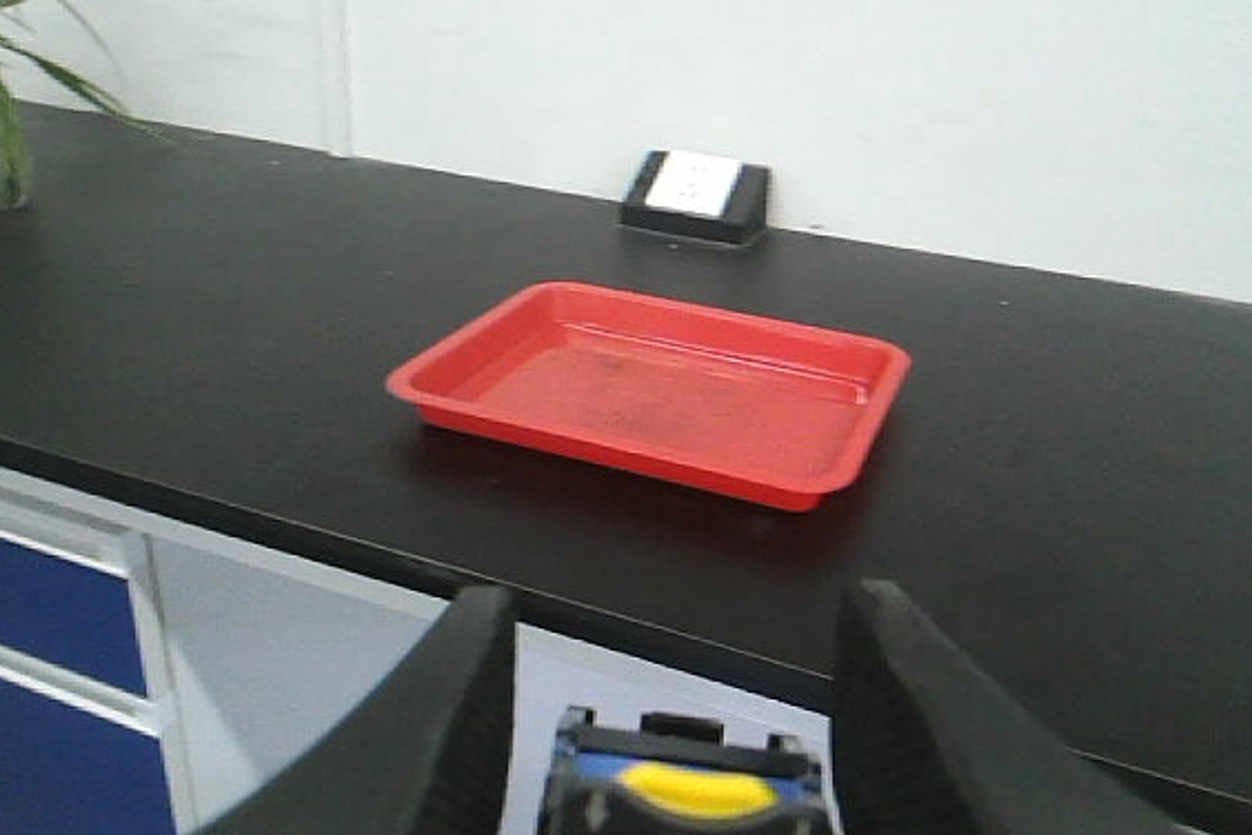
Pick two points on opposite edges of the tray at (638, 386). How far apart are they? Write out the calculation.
Physical size ≈ 33.3 cm
Endpoints: (434, 345), (878, 434)
Size in pixels = √((878 − 434)² + (434 − 345)²) = 453 px
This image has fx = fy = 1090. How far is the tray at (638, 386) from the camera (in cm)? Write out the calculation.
Distance from the camera = focal length × physical size ÷ size in pixels = 1090 × 33.3 ÷ 453 = 80.1 cm
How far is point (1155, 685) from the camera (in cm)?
56.6
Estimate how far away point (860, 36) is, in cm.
115.2
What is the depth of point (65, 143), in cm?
141.4
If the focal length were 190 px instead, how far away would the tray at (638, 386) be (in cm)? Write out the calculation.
Distance from the camera = focal length × physical size ÷ size in pixels = 190 × 33.3 ÷ 453 = 14.0 cm
